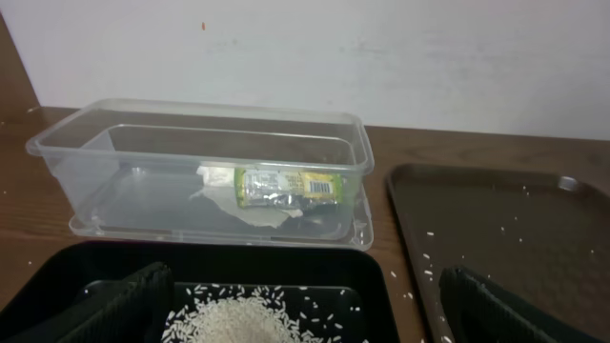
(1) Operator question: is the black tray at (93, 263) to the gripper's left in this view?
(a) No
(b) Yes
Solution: b
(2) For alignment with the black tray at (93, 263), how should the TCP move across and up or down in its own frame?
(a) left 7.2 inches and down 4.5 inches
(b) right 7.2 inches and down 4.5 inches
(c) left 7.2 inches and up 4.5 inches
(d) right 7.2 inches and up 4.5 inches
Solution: a
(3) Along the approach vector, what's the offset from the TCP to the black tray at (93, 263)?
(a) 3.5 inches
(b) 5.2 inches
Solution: b
